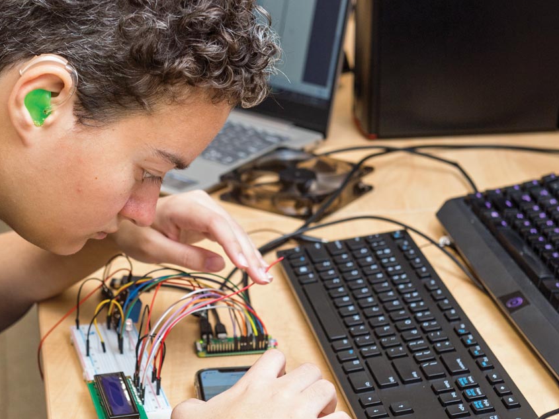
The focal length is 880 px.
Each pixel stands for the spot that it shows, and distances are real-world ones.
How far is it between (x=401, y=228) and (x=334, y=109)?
44cm

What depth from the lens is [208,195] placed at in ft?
3.59

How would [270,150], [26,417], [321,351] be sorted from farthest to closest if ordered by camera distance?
[26,417]
[270,150]
[321,351]

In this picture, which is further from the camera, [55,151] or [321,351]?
[321,351]

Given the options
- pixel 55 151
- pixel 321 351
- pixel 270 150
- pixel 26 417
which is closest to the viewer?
pixel 55 151

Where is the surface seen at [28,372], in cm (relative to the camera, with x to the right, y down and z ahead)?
(-60, 39, 207)

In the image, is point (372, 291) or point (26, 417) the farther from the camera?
point (26, 417)

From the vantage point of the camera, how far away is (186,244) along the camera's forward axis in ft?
3.40

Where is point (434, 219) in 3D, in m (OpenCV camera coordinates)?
(0.21, 0.01, 1.19)

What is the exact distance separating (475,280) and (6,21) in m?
0.61

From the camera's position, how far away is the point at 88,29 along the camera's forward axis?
749mm

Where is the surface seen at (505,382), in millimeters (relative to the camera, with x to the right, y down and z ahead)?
(214, 165, 846)

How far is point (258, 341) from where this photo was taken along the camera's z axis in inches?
36.9

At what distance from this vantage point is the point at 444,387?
33.0 inches

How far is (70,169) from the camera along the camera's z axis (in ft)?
2.59

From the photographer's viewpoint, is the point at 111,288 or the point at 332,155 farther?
the point at 332,155

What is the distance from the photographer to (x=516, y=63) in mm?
1399

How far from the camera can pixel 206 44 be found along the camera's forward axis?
0.79 metres

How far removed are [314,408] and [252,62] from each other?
0.32 meters

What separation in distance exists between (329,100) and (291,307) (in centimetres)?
49

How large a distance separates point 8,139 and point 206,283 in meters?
0.33

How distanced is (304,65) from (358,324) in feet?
1.97

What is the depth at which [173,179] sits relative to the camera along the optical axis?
128cm
